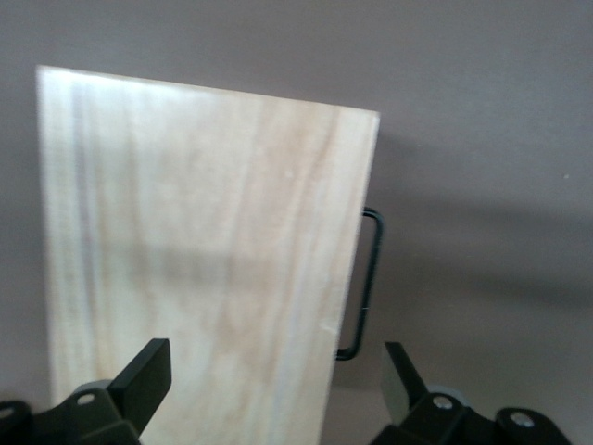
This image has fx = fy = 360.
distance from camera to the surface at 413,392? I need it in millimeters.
115
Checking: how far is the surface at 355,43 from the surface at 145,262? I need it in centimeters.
36.4
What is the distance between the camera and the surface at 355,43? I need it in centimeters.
45.3
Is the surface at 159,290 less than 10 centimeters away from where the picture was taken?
No.
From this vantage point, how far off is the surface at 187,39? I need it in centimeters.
45.5
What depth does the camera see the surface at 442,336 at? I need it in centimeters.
55.6
